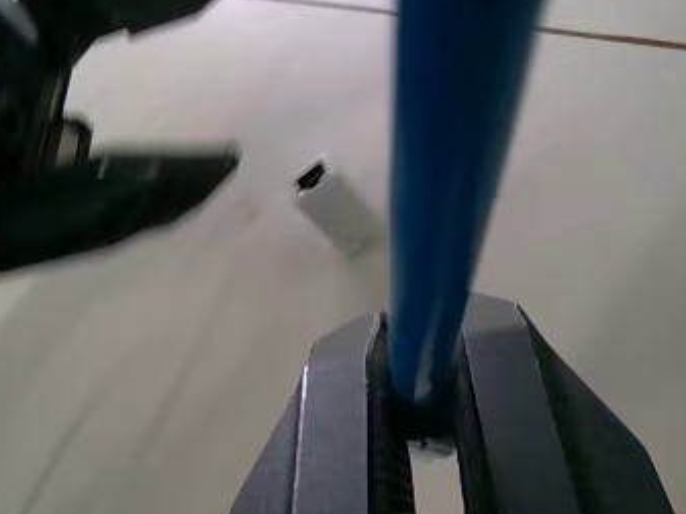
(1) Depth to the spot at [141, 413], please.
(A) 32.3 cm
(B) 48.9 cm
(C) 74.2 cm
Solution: (A) 32.3 cm
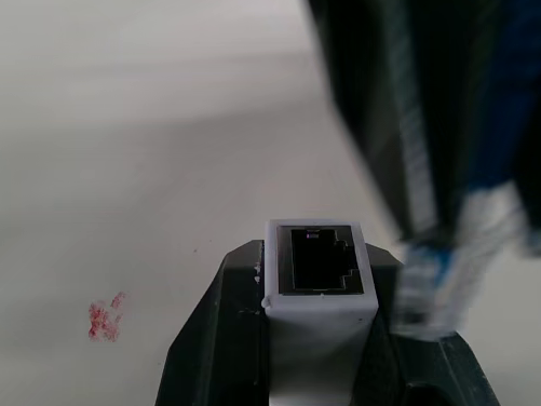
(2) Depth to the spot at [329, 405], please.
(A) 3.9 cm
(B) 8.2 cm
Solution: (B) 8.2 cm
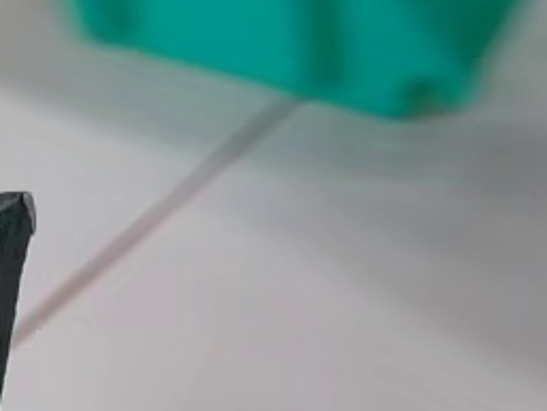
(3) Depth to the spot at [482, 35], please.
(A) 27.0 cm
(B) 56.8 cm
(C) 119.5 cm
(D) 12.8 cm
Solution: (A) 27.0 cm
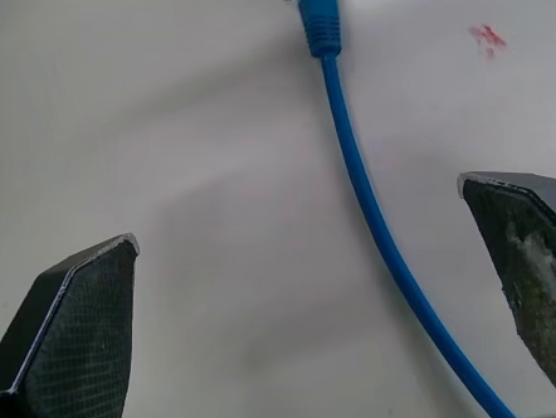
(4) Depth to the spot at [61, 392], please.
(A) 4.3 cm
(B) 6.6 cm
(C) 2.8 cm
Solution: (B) 6.6 cm
